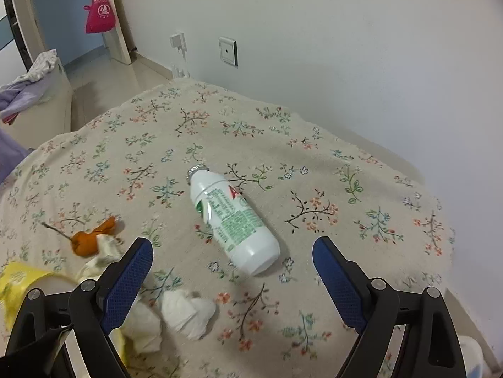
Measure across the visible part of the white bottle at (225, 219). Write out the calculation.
True span ≈ 3.7 cm
Edge pixels: (212, 230), (247, 203)
Span in pixels = √((247 − 212)² + (230 − 203)²) = 44 px
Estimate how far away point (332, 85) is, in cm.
38.7
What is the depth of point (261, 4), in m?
0.395
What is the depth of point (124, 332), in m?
0.124
